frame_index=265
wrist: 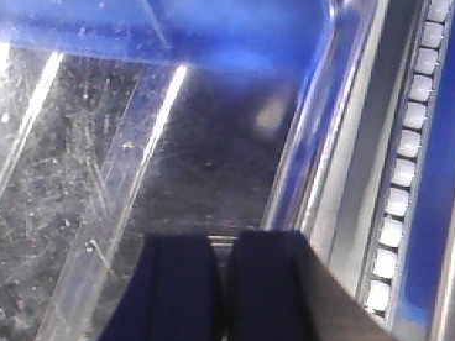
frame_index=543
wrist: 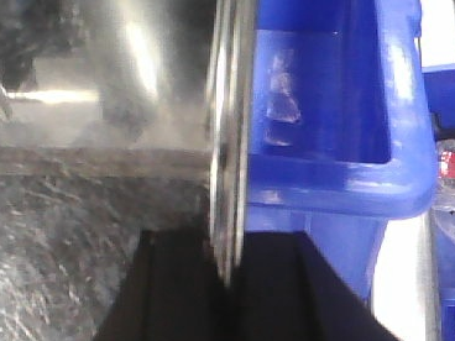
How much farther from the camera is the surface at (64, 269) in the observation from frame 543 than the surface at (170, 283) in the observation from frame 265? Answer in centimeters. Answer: 7.8 centimeters
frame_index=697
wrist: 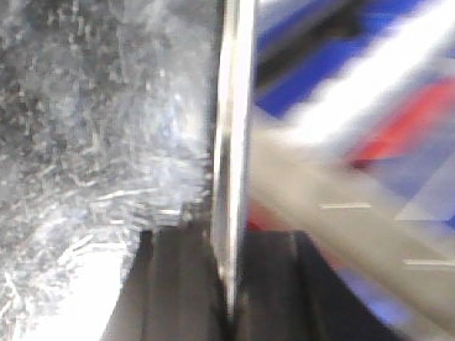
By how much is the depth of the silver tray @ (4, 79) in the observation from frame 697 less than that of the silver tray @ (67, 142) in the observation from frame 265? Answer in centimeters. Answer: 5.2 centimeters
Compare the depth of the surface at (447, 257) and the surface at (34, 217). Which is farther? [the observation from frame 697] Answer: the surface at (447, 257)
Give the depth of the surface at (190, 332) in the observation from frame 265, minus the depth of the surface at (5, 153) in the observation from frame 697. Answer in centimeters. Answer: -6.7 centimeters
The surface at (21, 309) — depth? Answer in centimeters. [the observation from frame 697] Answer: 15.1 centimeters
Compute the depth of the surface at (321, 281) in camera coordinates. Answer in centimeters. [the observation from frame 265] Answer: 10.0 centimeters
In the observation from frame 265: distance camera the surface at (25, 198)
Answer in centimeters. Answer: 20.2 centimeters
